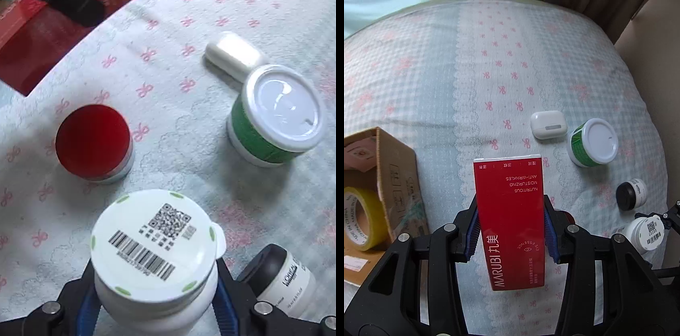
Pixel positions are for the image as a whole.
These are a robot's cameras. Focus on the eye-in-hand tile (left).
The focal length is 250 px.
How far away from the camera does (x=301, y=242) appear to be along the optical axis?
0.190 meters

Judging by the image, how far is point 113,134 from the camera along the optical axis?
16.2cm

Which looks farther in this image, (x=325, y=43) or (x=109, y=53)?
(x=325, y=43)

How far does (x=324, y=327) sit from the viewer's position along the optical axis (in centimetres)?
5.8

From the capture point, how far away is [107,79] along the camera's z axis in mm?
217

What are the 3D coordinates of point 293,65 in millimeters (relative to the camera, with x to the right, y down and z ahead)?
(139, -118, 233)

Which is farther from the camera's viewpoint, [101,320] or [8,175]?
[8,175]

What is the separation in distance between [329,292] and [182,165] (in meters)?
0.190

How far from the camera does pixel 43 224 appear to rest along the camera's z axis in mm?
181

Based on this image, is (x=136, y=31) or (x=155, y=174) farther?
(x=136, y=31)

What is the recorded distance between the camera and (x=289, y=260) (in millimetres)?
147

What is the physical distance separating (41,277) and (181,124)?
0.577 feet

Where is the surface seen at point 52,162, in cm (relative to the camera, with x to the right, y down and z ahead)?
(-9.8, -0.7, 19.5)

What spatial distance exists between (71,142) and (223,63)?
0.155m

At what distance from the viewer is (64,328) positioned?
0.205 feet

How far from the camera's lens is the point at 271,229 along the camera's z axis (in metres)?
0.193

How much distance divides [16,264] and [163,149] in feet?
0.529
